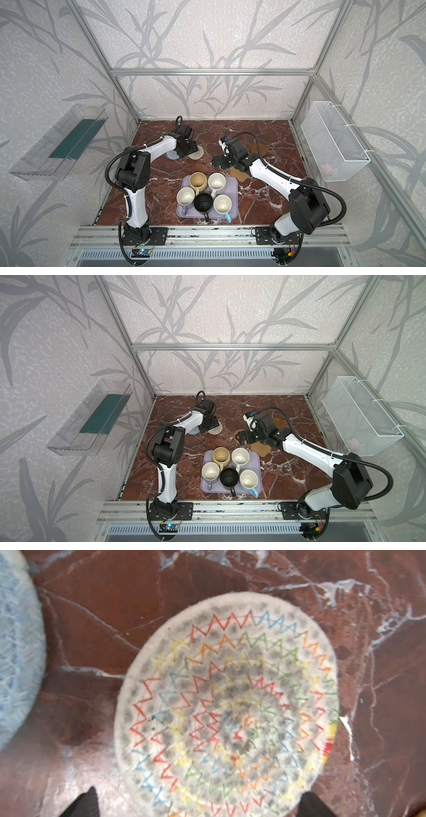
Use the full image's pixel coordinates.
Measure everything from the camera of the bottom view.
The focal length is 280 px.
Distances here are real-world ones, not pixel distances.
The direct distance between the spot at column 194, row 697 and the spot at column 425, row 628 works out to 130 millimeters.
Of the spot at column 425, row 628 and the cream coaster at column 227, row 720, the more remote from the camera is the spot at column 425, row 628.
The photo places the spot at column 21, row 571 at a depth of 85 millimeters.
